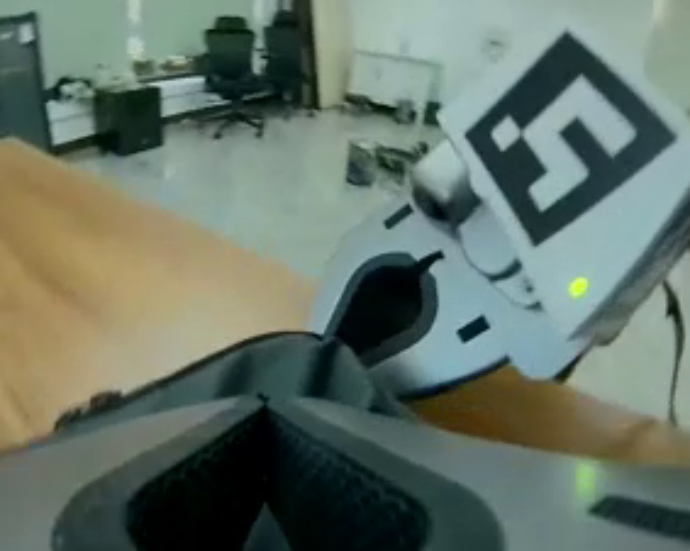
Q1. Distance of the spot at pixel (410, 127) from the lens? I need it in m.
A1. 4.18 metres

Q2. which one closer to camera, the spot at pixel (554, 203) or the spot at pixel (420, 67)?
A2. The spot at pixel (554, 203)

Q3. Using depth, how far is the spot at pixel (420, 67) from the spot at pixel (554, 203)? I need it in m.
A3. 4.79 metres

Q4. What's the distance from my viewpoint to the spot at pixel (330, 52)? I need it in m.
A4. 4.21 metres

